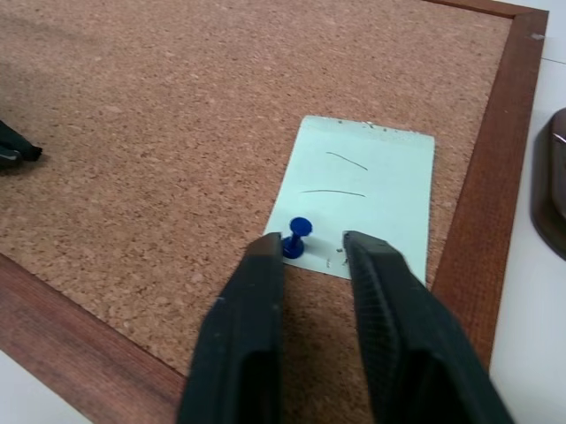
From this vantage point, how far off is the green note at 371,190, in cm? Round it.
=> 12
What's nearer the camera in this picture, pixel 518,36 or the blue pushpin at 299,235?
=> blue pushpin at 299,235
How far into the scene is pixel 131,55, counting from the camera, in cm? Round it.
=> 18
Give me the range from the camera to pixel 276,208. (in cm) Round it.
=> 12
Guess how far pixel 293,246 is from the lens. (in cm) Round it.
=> 10
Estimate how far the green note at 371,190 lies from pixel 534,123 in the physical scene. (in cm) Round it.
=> 11
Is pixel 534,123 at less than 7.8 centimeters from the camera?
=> no
